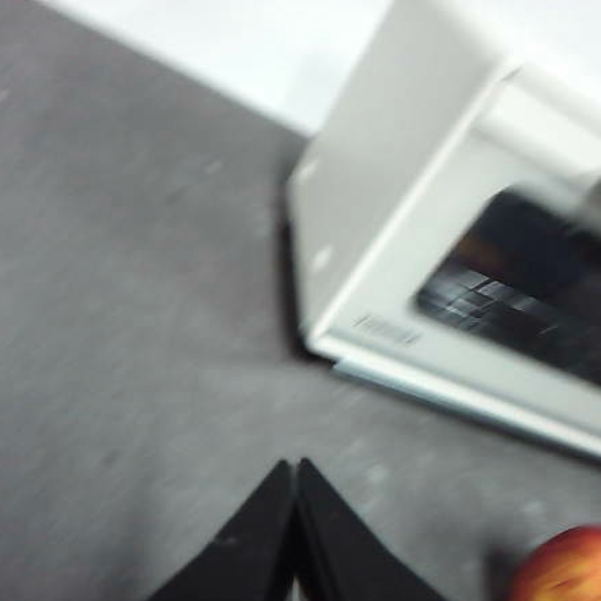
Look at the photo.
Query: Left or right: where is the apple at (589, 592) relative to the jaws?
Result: I'm going with right.
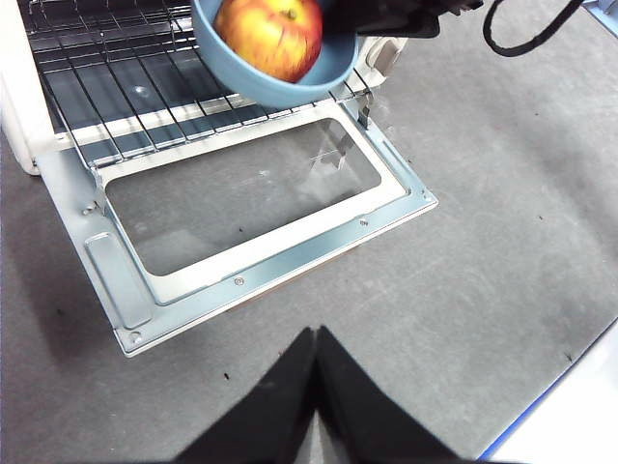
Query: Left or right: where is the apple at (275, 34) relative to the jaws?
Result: I'm going with left.
